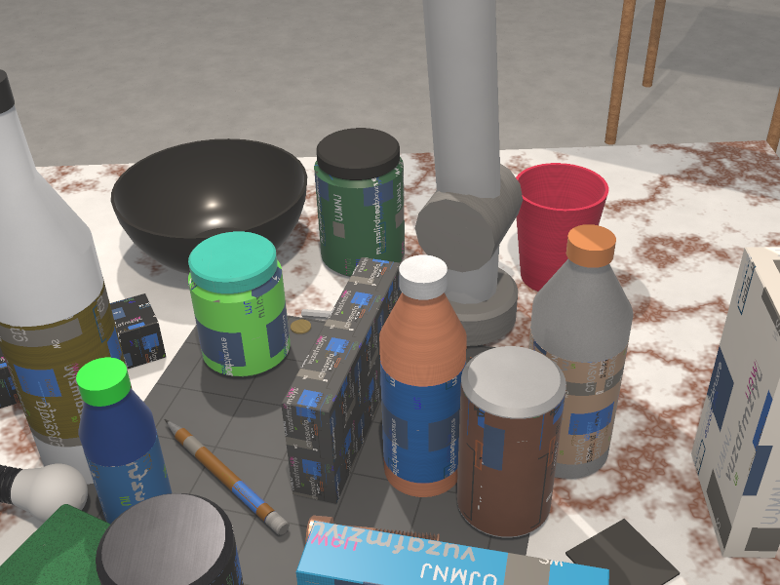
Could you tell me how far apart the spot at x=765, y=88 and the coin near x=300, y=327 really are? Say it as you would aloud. two hundred twenty centimetres
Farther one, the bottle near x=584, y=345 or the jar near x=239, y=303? the jar
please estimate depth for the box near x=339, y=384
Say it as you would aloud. sixty-two centimetres
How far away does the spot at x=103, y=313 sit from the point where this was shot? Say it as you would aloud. sixty-two centimetres
